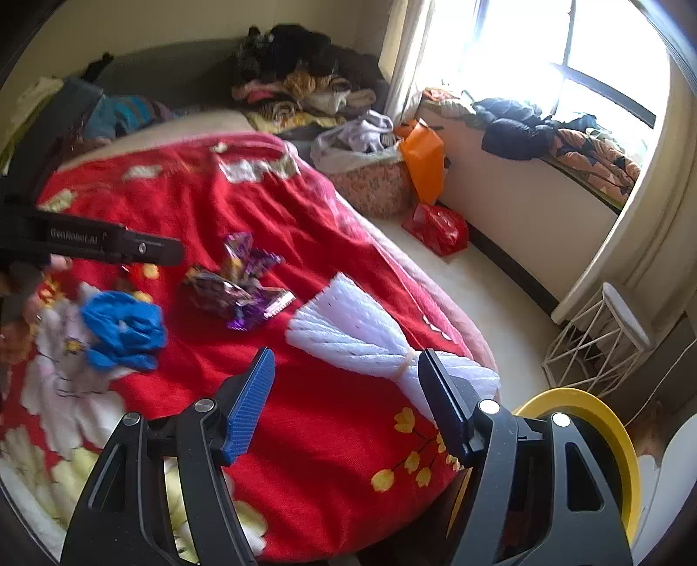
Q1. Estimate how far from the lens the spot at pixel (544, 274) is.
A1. Around 1.094 metres

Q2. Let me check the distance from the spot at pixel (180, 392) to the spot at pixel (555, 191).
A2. Around 1.439 metres

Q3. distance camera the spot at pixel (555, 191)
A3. Around 0.917 metres

